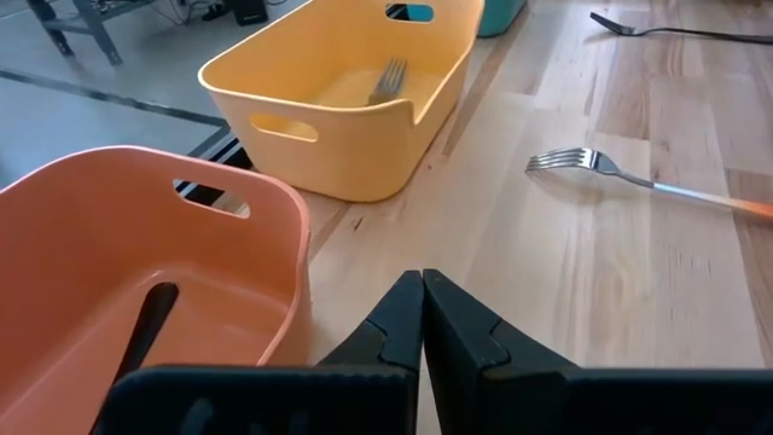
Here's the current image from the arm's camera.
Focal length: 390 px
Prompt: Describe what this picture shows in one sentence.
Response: A black gripper reaches over a wooden tabletop with colourful bins along one side and forks lying on the surface and in a bin.

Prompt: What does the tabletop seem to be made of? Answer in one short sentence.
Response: The tabletop seems to be made of wood.

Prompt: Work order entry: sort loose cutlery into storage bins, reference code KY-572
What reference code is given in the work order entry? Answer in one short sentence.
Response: The reference code is KY-572.

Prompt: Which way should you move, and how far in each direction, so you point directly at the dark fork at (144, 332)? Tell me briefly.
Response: 139mm to the left and 69mm down in the tool frame.

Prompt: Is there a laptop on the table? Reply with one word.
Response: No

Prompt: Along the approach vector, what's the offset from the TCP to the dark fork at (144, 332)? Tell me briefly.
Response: Estimated 74mm.

